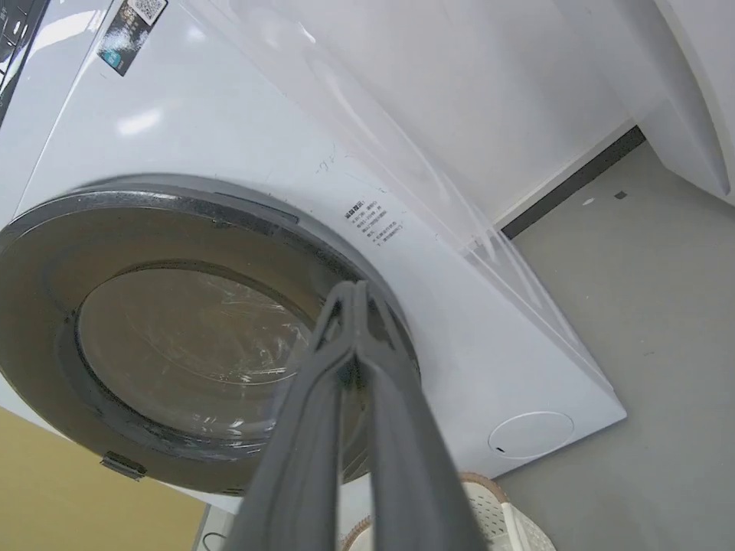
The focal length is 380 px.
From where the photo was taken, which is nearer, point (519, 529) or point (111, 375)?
point (519, 529)

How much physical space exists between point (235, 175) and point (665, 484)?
1.965 ft

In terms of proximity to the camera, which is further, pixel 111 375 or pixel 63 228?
pixel 111 375

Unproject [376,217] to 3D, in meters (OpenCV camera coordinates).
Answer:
(0.008, -0.051, 0.333)

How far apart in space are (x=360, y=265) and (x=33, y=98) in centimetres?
30.1

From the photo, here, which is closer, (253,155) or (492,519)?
(253,155)

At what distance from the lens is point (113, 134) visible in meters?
0.292

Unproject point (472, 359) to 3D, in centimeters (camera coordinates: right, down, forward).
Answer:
(12.0, 9.5, 43.6)

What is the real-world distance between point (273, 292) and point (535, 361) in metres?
0.307

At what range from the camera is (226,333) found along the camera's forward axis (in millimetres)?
475

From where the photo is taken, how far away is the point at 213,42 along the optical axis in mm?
256

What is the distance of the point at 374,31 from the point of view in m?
0.690

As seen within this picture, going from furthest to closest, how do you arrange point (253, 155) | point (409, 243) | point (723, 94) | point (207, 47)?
point (723, 94)
point (409, 243)
point (253, 155)
point (207, 47)

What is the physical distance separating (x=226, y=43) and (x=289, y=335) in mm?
326

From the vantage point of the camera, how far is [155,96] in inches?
10.88

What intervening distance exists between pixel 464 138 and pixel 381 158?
491 millimetres

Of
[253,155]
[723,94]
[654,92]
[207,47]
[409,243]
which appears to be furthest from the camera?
[654,92]

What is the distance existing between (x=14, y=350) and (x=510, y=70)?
0.888 metres

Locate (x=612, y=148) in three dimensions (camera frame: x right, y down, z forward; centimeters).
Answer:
(52.0, -27.0, 81.0)

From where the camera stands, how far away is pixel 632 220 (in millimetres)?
720

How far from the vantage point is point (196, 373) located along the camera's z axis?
1.687 ft

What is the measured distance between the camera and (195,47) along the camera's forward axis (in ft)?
0.844

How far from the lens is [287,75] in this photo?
29.6 cm
